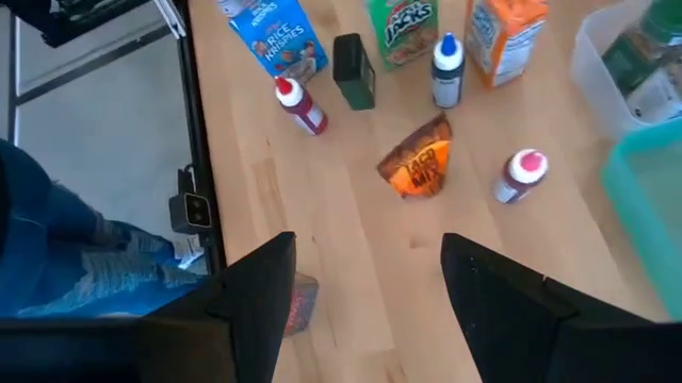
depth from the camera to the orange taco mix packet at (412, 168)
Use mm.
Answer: The camera is 345mm from the orange taco mix packet at (412, 168).
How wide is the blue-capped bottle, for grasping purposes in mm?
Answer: roughly 30mm
